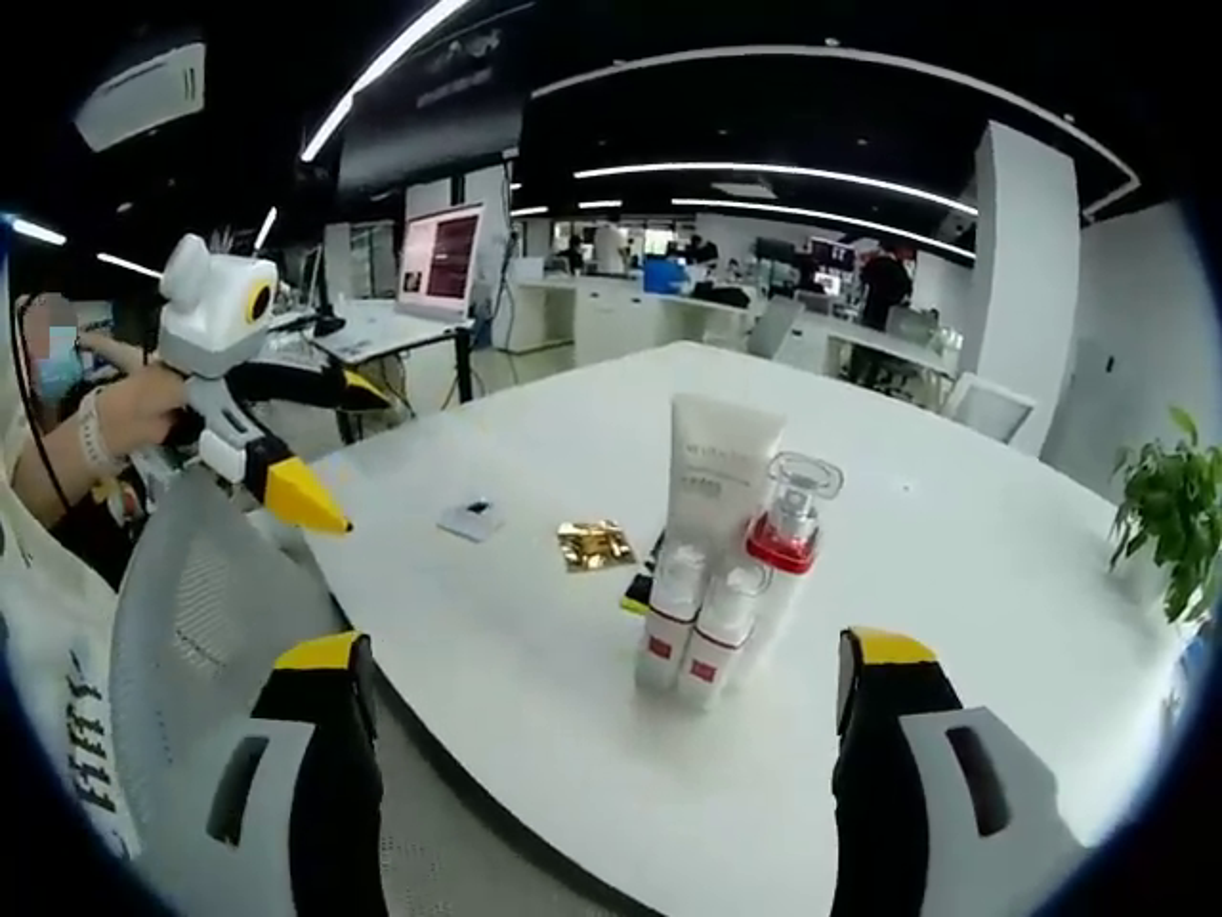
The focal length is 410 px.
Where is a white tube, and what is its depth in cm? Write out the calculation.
Pixel: (722, 444)
Edge pixels: (671, 469), (762, 492)
Apparent size = √((762 − 671)² + (492 − 469)²) = 94 px
Physical size ≈ 5.0 cm
Distance = focal length × physical size ÷ apparent size = 410 × 5.0 ÷ 94 = 21.8 cm
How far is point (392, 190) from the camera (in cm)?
62.4
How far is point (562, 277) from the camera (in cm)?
355.1
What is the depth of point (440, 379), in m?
2.026
